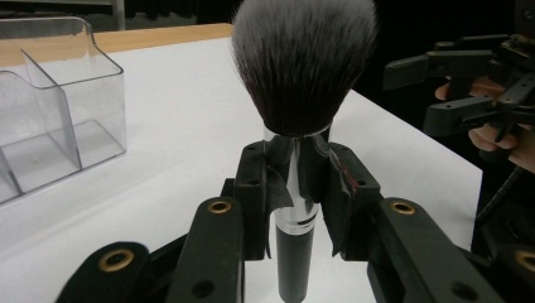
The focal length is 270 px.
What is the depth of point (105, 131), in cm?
22.3
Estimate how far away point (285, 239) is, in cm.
10.9
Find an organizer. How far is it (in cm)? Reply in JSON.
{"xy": [62, 85], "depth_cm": 17.4}
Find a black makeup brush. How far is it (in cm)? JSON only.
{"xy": [303, 39], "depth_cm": 6.6}
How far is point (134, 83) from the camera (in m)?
0.337
